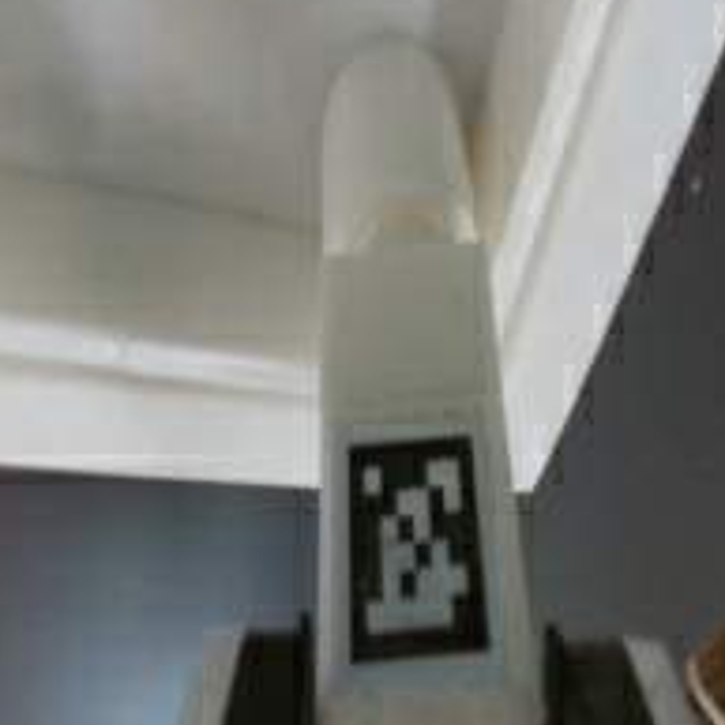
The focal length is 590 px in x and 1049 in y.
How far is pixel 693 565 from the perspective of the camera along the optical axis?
0.251 meters

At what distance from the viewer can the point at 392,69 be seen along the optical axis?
0.412 feet

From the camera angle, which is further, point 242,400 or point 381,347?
point 242,400

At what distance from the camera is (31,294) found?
0.130m

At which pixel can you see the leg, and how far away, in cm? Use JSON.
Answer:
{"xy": [418, 377], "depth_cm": 8.1}

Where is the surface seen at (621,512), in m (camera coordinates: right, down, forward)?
(0.101, 0.033, 0.228)

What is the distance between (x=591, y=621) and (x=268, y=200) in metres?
0.200

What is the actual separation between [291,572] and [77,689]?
11.3 cm

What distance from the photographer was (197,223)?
0.480ft

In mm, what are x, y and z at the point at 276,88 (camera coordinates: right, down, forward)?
(-19, -34, 134)

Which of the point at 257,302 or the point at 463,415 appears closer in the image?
the point at 463,415

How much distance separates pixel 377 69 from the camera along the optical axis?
0.414 ft

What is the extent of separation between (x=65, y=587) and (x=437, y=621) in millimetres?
205

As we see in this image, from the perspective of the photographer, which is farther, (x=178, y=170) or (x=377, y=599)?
(x=178, y=170)

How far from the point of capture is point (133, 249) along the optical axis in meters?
0.140

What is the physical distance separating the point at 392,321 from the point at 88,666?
0.766ft

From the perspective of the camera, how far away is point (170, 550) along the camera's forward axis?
0.225 meters

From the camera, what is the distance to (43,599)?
0.237 metres
